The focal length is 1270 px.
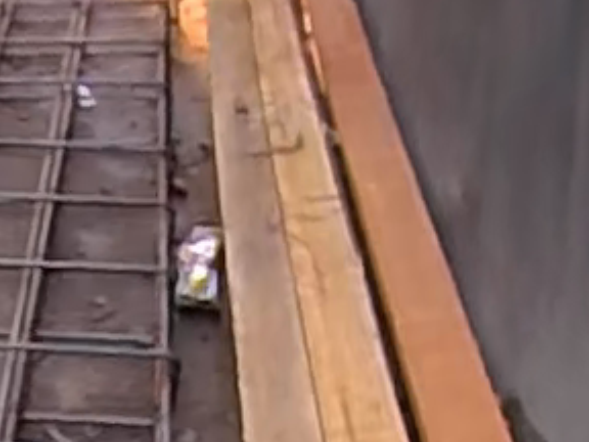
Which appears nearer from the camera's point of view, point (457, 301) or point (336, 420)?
point (336, 420)

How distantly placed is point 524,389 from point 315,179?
37.6 cm

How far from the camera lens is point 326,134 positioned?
121.8cm

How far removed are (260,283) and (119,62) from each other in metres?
0.702

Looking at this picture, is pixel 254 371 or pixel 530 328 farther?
pixel 254 371

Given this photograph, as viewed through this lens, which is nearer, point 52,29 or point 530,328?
point 530,328

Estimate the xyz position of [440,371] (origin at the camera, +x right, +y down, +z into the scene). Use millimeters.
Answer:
(107, 111, 951)

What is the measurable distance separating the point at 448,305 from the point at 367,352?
92 millimetres

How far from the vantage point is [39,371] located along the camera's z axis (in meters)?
1.080

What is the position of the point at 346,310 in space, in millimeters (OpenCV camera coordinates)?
(40, 68, 983)

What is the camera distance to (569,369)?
0.780 metres

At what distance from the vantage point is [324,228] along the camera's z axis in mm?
1096

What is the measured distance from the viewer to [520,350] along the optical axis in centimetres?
86.6

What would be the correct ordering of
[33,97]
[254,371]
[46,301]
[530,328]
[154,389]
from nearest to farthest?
[530,328]
[254,371]
[154,389]
[46,301]
[33,97]

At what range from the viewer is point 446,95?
1.118 metres

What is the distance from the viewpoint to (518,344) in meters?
0.866

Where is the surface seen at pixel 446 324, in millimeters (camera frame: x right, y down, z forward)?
(114, 77, 968)

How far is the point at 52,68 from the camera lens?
1.640 metres

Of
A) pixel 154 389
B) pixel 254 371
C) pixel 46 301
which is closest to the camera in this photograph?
pixel 254 371

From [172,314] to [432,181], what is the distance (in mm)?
287

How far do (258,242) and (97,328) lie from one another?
0.662 ft

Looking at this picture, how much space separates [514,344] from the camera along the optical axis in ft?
2.880

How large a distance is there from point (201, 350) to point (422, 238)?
0.242m
